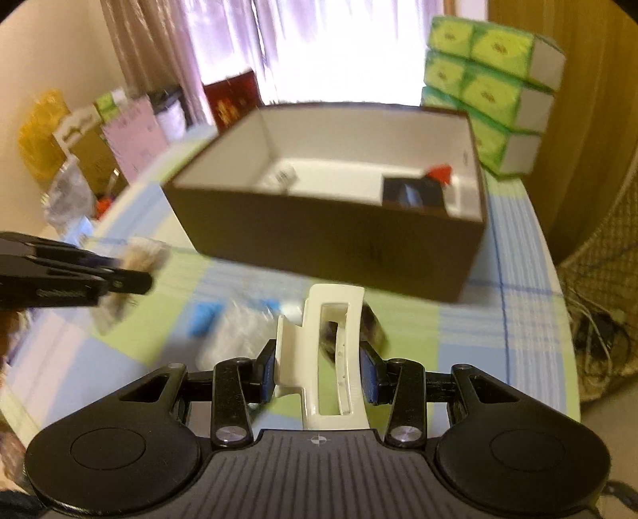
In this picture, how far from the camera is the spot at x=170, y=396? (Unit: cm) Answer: Approx. 6.9 cm
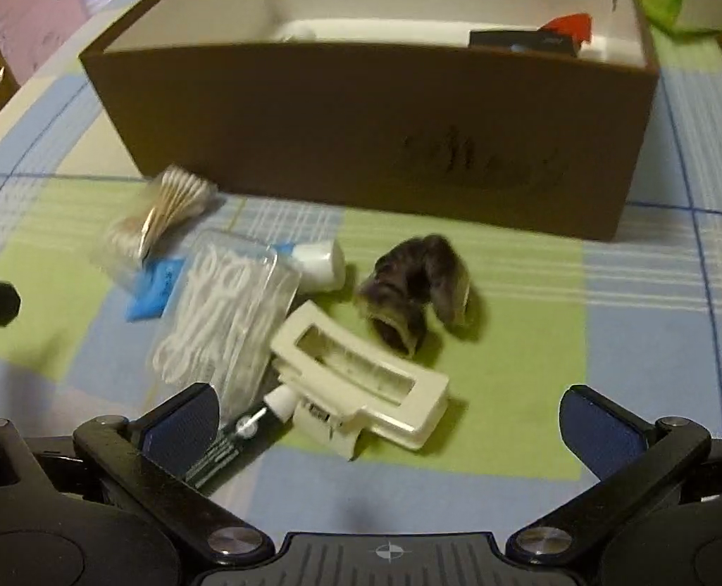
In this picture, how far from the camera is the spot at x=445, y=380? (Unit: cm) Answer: Approx. 22.5 cm
